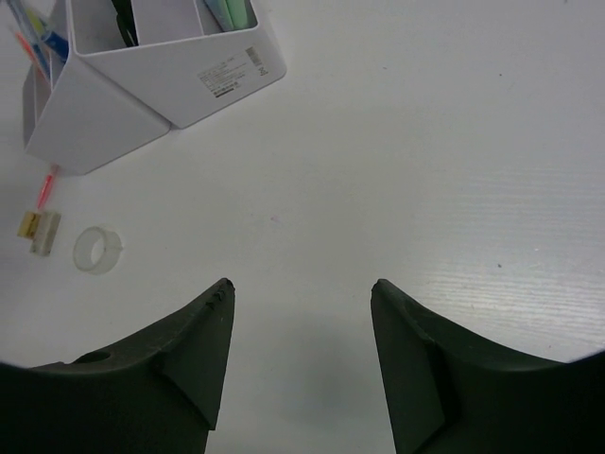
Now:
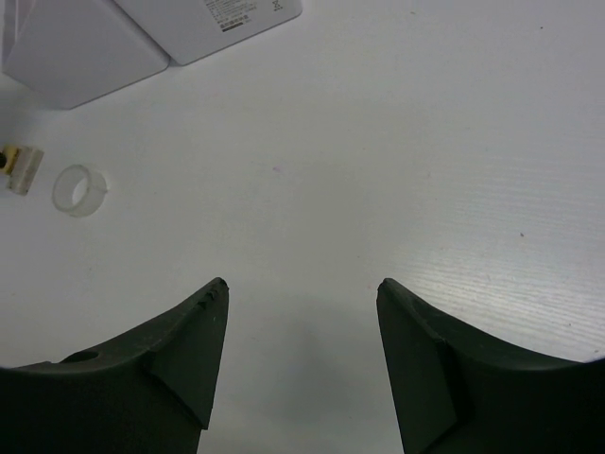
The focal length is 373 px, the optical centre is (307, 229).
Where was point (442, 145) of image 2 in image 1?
[422, 187]
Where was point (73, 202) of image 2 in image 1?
[92, 262]
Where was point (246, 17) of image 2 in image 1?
[236, 83]
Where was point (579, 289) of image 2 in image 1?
[556, 312]
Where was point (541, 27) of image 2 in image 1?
[499, 75]
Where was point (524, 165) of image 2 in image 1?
[496, 201]
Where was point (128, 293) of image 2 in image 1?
hidden
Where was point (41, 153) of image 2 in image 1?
[58, 216]
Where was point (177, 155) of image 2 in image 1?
[183, 211]
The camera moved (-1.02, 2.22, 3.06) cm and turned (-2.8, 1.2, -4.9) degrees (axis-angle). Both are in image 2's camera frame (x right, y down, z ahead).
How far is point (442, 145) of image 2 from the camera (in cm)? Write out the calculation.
In image 1: (422, 187)
Lens distortion: small
Corrected for the turn = (422, 187) rotated by (2.8, -1.2, 4.9) degrees = (418, 178)
Parallax in y = 178 - 145 = 33 px
Pixels from centre = 178 - 229 = -51 px
Depth = (focal length * move down - pixels from centre * move ahead) / parallax = (373 * 2.22 - (-51) * 3.06) / 33 = (828.06 - (-156.06)) / 33 = 984.12 / 33 = 29.8 cm
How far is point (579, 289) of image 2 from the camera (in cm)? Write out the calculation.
In image 1: (556, 312)
Lens distortion: small
Corrected for the turn = (556, 312) rotated by (2.8, -1.2, 4.9) degrees = (535, 312)
Parallax in x = 535 - 579 = -44 px
Pixels from centre = 535 - 307 = 228 px
Depth = (focal length * move right - pixels from centre * move ahead) / parallax = (373 * (-1.02) - 228 * 3.06) / (-44) = (-380.46 - 697.68) / (-44) = -1078.14 / (-44) = 24.5 cm
